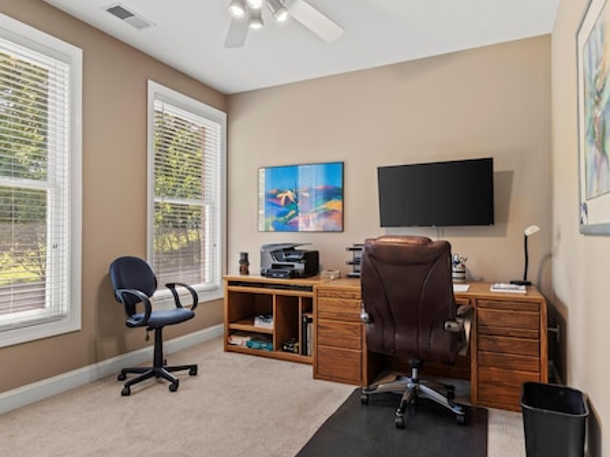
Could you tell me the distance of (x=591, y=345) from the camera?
182 cm

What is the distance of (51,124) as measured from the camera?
9.59 feet

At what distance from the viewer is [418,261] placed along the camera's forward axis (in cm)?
229

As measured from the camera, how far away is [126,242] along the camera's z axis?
136 inches

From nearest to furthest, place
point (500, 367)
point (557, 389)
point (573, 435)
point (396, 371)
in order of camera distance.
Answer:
1. point (573, 435)
2. point (557, 389)
3. point (500, 367)
4. point (396, 371)

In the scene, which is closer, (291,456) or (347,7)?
(291,456)

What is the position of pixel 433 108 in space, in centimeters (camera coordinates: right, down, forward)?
(115, -107, 354)

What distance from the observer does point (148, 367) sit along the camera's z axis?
3320mm

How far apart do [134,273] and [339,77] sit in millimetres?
2648

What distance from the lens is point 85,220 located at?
310 cm

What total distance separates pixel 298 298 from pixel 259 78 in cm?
228

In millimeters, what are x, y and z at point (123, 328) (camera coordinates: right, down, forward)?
(-1531, 844, 3396)

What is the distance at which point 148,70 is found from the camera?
12.0 feet

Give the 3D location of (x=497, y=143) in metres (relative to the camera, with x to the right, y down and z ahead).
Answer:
(1.62, -0.71, 3.32)

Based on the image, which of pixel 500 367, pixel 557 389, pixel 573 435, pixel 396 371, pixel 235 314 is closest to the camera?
pixel 573 435

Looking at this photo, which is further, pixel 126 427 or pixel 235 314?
pixel 235 314

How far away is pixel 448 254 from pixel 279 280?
175 centimetres

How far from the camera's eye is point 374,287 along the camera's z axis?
245 cm

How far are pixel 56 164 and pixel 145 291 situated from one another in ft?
3.85

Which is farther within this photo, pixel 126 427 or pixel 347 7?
pixel 347 7

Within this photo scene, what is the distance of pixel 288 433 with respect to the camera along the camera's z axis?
2.31 m

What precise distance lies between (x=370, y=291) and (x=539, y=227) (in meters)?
1.67

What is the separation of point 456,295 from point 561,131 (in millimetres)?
1308
